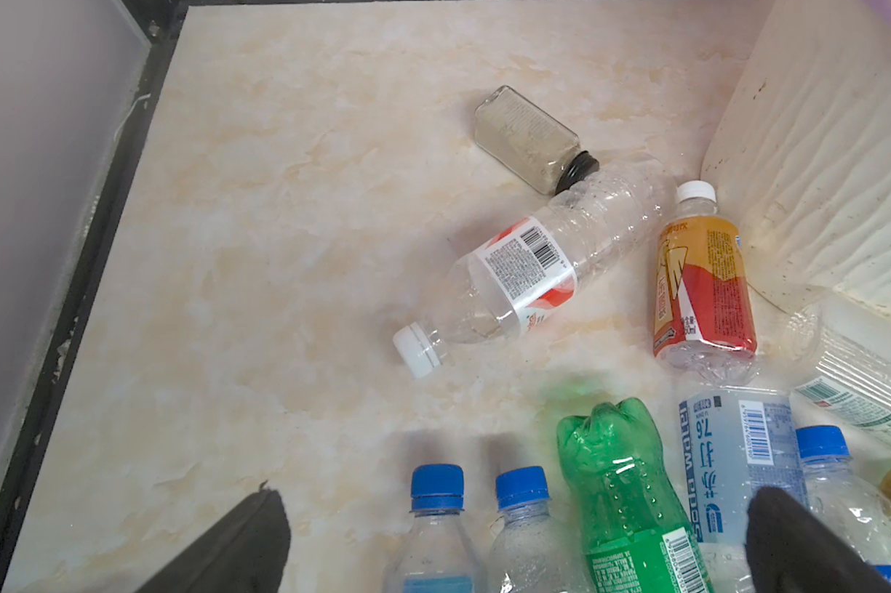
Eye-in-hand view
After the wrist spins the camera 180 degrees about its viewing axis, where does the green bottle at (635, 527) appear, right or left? left
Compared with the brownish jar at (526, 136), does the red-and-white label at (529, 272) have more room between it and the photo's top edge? yes
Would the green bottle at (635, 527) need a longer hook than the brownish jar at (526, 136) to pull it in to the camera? no
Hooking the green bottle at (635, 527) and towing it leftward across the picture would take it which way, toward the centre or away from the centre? toward the centre
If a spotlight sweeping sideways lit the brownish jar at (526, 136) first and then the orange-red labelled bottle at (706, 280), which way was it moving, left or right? right
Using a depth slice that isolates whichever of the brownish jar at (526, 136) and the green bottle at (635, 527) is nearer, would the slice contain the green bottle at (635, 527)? yes
